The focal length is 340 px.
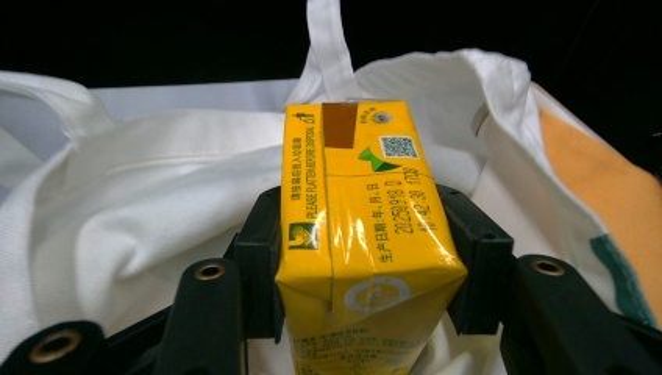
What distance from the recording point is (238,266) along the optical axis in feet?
0.204

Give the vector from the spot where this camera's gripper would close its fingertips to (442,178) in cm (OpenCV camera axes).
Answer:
(4.5, -1.1, 5.0)

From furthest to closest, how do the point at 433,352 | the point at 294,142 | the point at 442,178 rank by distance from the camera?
1. the point at 442,178
2. the point at 433,352
3. the point at 294,142

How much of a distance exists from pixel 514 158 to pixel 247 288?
0.130 metres

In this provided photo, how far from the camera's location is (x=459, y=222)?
0.238 ft

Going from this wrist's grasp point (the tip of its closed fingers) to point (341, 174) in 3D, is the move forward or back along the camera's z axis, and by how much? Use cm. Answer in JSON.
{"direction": "back", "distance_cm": 3.3}

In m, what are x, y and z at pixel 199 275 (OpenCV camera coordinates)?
(-0.024, 0.016, 0.061)

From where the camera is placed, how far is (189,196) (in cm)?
13.5

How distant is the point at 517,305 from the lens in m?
0.066

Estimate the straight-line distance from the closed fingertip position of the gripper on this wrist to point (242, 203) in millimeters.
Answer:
51

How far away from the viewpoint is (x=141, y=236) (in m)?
0.127

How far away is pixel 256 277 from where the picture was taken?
0.064 meters

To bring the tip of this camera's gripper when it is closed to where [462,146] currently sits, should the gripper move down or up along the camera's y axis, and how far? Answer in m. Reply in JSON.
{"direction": "up", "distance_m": 0.029}

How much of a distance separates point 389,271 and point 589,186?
0.159m

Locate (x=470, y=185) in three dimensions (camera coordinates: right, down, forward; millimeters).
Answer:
(68, -1, 165)

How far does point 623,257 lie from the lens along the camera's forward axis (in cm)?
10.9

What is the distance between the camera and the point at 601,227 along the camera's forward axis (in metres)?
0.112

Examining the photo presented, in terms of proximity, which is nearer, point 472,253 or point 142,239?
point 472,253

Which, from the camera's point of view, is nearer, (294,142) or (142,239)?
(294,142)

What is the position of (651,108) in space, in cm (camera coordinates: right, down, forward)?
(106.2, -26.0, 111.6)

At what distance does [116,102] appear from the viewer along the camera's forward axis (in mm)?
290

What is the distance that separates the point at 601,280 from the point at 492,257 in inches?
3.19

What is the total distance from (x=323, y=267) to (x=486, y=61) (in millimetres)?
120

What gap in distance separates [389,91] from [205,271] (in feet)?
0.593

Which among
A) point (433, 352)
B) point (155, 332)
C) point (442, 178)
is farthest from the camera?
point (442, 178)

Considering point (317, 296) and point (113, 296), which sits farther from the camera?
point (113, 296)

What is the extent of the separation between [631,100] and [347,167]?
148.1 cm
